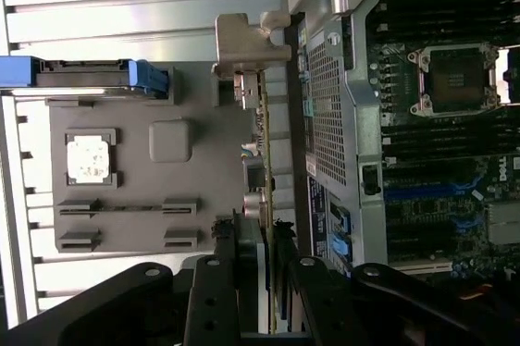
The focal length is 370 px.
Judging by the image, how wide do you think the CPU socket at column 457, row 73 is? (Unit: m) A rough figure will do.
0.08 meters or so.
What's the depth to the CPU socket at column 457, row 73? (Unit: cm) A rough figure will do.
It's 38 centimeters away.
